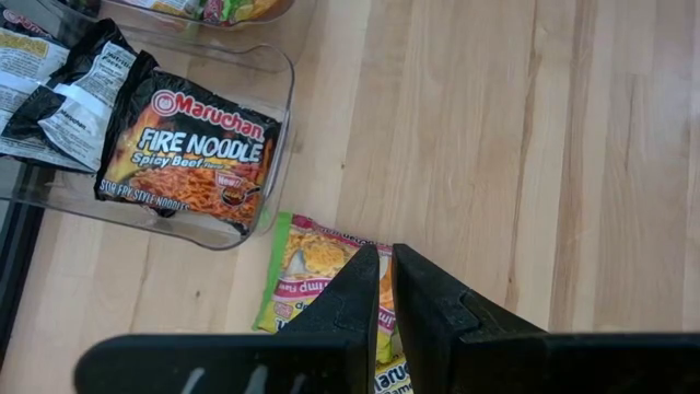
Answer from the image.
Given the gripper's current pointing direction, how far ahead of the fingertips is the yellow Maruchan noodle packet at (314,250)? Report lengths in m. 0.203
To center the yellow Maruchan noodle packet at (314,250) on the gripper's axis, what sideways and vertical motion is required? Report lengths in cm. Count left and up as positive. 4.7, -10.3
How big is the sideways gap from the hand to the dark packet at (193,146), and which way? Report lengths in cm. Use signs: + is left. 15.2
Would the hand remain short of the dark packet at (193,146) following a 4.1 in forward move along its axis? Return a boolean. True
